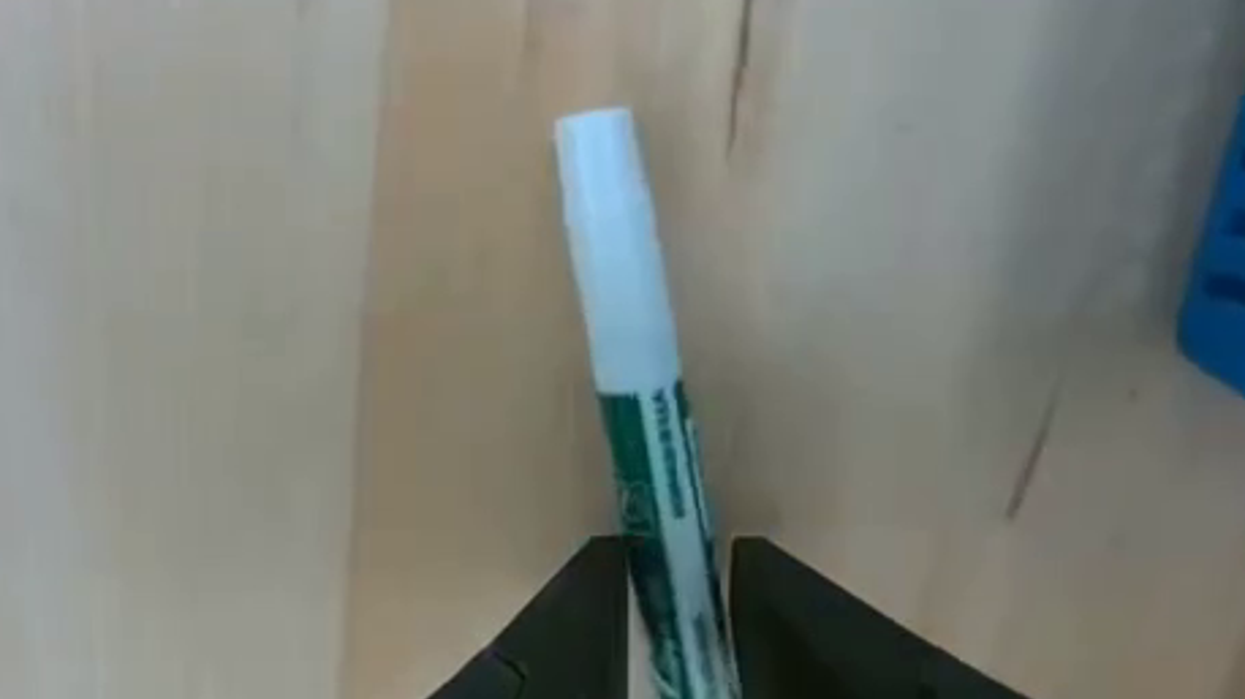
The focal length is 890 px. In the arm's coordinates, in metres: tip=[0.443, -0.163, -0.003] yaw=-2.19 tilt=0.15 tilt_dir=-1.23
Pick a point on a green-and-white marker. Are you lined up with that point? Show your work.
Green-and-white marker: at (610, 216)
Where the gripper would land: (679, 566)
Gap right in the image ≈ -0.009 m
Gap up in the image ≈ 0.042 m
Image right, in the arm's axes = (cos(yaw), sin(yaw)) = (cos(-2.19), sin(-2.19)) = (-0.580, -0.814)
Image up, in the arm's axes = (-sin(yaw), cos(yaw)) = (0.814, -0.580)
Move = gap right · image right + gap up · image up = -0.009 · (-0.580, -0.814) + 0.042 · (0.814, -0.580) = (0.039, -0.017) m
Goal = tip + move = (0.443, -0.163) + (0.039, -0.017) = (0.482, -0.180) m
Length of the move = √(0.039² + (-0.017)²) = 0.043 m
Lined up (within 0.02 m)? 0.043 ≥ 0.02, so no
